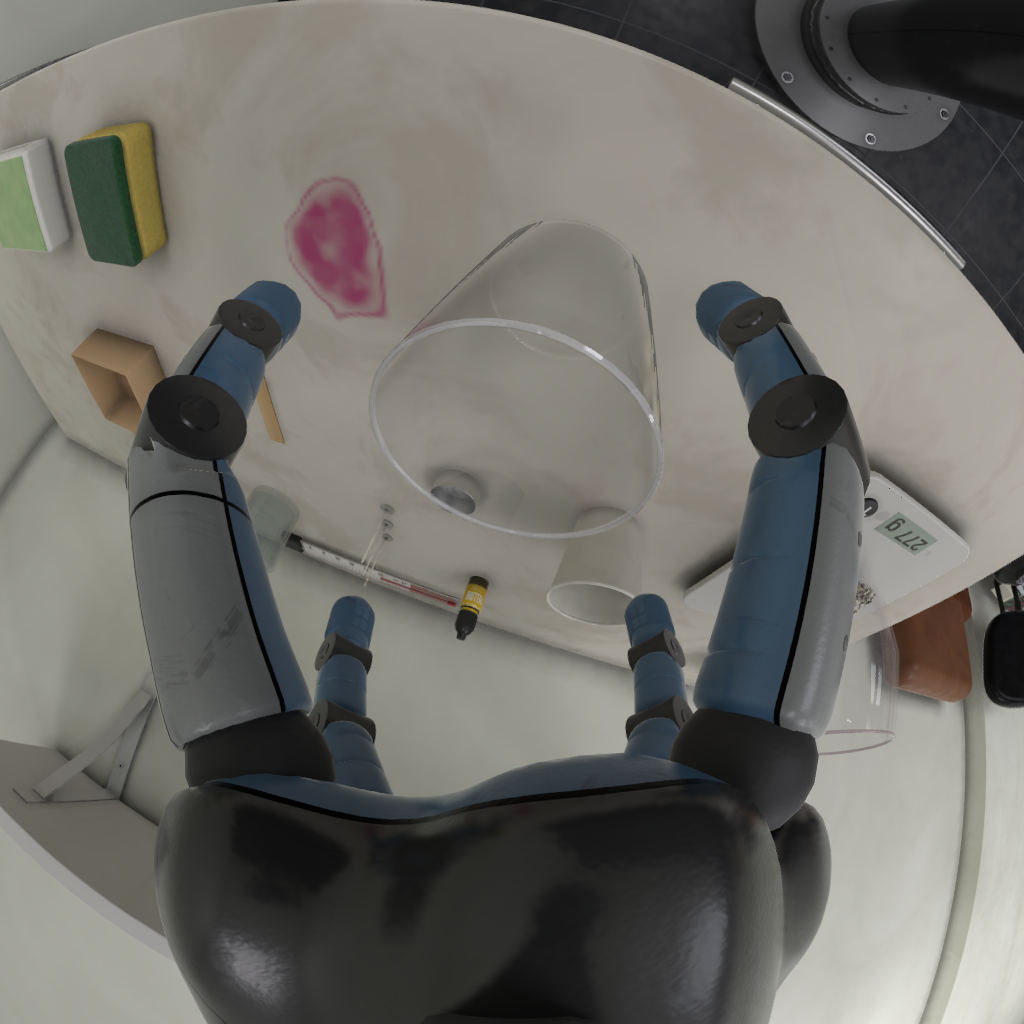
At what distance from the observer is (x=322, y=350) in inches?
10.66

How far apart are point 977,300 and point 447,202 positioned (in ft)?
0.865

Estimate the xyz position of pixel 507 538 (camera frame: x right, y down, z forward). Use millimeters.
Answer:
(-4, 24, 406)

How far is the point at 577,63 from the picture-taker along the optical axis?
0.363 ft

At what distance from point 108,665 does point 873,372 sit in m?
0.833

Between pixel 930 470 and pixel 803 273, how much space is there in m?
0.170

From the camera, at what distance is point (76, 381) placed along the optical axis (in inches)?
15.04

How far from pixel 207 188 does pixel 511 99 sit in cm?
18.5

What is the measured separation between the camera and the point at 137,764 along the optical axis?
37.8cm

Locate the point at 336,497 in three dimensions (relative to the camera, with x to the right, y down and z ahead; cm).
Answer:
(-17.4, -1.4, 42.8)

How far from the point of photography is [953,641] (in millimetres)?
725

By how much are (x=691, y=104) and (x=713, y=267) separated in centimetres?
7.5

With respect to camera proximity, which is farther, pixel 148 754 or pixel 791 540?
pixel 148 754

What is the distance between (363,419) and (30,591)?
679 mm

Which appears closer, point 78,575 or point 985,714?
point 78,575

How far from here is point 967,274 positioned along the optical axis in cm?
61.0

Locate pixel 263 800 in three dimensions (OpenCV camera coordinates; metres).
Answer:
(-0.023, 0.026, 0.031)

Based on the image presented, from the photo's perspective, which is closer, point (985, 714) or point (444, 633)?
point (444, 633)

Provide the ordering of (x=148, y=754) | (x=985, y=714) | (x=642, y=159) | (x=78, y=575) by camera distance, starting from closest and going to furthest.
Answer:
(x=642, y=159)
(x=148, y=754)
(x=78, y=575)
(x=985, y=714)

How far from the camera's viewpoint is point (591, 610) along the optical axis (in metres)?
0.343

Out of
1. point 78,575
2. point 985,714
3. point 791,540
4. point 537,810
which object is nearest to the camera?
point 537,810

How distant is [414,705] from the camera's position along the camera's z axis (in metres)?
0.534

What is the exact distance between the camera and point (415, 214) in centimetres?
18.2
